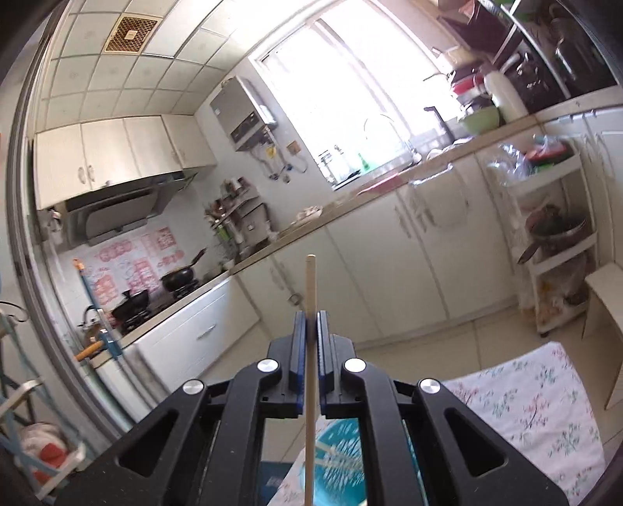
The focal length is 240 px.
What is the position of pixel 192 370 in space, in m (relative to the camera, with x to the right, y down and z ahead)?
(-0.610, 0.559, 1.024)

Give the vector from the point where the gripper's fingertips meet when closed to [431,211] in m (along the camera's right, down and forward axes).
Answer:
(0.426, -0.211, 0.637)

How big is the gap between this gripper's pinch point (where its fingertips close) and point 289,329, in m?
1.41

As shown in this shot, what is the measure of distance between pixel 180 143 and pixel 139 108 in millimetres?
524

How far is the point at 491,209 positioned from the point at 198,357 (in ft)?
5.02

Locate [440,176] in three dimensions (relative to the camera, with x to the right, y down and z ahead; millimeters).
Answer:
(438, -289, 696)

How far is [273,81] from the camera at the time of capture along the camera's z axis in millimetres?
1489

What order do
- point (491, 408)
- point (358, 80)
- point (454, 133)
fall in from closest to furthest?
1. point (491, 408)
2. point (454, 133)
3. point (358, 80)

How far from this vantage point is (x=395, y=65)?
1.12 metres

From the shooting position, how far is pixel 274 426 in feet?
3.37

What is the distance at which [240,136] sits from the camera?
60.04 inches

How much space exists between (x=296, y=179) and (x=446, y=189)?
117.3 cm

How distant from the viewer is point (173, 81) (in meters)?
1.23

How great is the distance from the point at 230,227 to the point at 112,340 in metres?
1.51

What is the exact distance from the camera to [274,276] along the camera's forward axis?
1.35 meters

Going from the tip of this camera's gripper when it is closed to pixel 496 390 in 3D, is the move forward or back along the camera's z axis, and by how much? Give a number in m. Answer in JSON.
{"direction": "forward", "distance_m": 0.128}

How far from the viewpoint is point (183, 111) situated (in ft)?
5.49

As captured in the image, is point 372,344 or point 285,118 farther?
point 285,118

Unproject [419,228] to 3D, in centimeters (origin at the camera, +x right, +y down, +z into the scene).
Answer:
(44.8, -13.4, 91.8)

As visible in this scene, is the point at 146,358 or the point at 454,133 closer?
the point at 146,358

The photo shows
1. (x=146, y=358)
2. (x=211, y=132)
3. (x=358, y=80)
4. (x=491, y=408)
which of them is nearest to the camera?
(x=491, y=408)

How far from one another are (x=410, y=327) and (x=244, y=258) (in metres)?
1.28

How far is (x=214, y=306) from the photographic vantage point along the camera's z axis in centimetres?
127.7

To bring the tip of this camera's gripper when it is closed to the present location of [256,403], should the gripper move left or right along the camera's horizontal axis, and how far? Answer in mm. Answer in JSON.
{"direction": "left", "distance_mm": 18}

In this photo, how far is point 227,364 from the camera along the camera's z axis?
4.025 feet

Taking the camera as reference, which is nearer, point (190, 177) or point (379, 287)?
point (379, 287)

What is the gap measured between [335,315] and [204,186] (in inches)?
65.43
